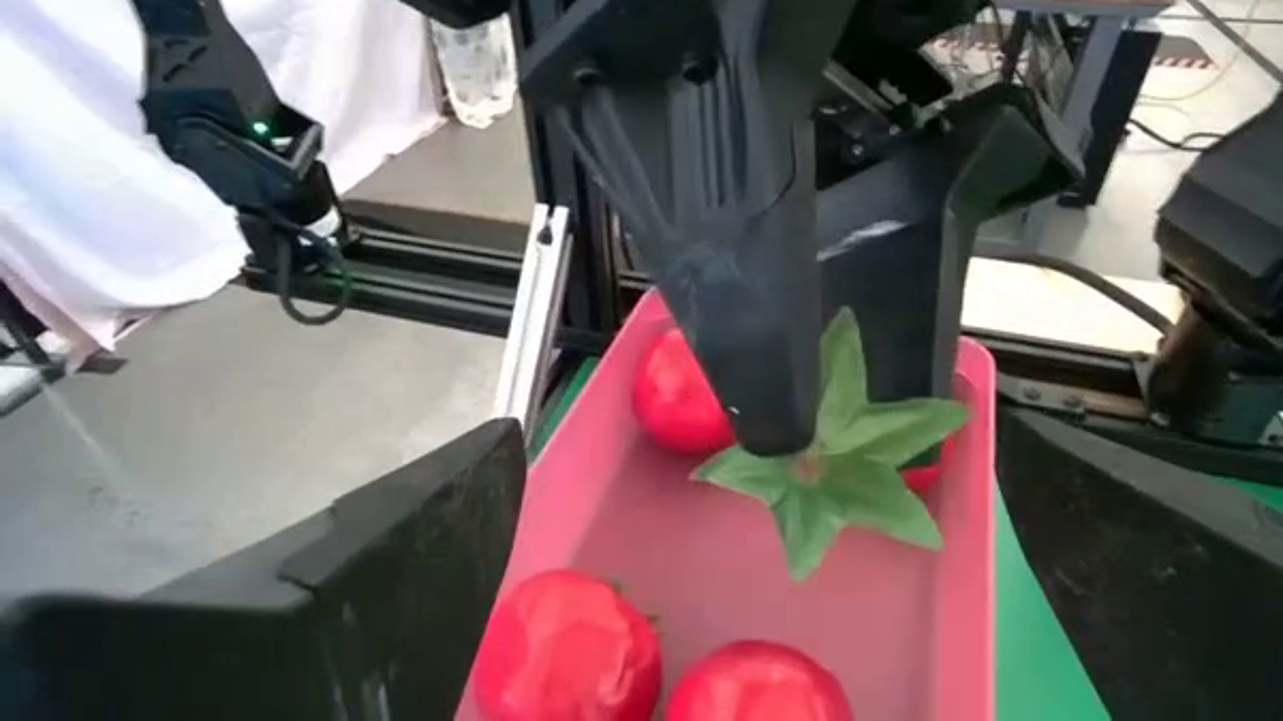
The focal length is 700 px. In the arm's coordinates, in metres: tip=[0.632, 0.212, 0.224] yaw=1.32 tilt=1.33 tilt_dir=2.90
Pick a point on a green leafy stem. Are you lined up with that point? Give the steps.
Green leafy stem: at (841, 465)
Going straight down, the gripper lands at: (746, 494)
Error right in the image ≈ 0.016 m
Error up in the image ≈ 0.003 m
Image right, in the arm's axes = (cos(yaw), sin(yaw)) = (cos(1.32), sin(1.32)) = (0.248, 0.969)
Image up, in the arm's axes = (-sin(yaw), cos(yaw)) = (-0.969, 0.248)
Move = error right * image right + error up * image up = 0.016 * (0.248, 0.969) + 0.003 * (-0.969, 0.248) = (0.001, 0.016) m
Goal = tip + move = (0.632, 0.212) + (0.001, 0.016) = (0.633, 0.228) m
Length of the move = sqrt(0.001^2 + 0.016^2) = 0.016 m
Lined up (within 0.02 m)? 0.016 < 0.02, so yes
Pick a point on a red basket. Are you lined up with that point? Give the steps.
Red basket: at (706, 540)
Going straight down, the gripper lands at: (746, 494)
Error right in the image ≈ -0.001 m
Error up in the image ≈ 0.153 m, after correcting for the viewing angle (in raw pixels, the point is below the landing spot)
Image right, in the arm's axes = (cos(yaw), sin(yaw)) = (cos(1.32), sin(1.32)) = (0.248, 0.969)
Image up, in the arm's axes = (-sin(yaw), cos(yaw)) = (-0.969, 0.248)
Move = error right * image right + error up * image up = -0.001 * (0.248, 0.969) + 0.153 * (-0.969, 0.248) = (-0.149, 0.037) m
Goal = tip + move = (0.632, 0.212) + (-0.149, 0.037) = (0.483, 0.249) m
Length of the move = sqrt((-0.149)^2 + 0.037^2) = 0.154 m
Lined up (within 0.02 m)? 0.154 >= 0.02, so no
